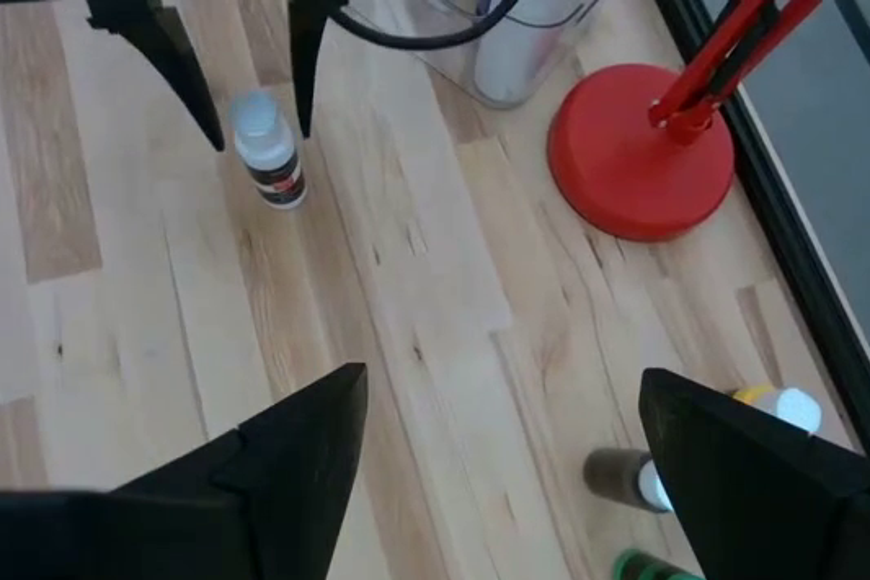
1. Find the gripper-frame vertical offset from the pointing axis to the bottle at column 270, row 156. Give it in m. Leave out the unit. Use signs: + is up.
0.023
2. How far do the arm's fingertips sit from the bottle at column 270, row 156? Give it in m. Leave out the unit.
0.256
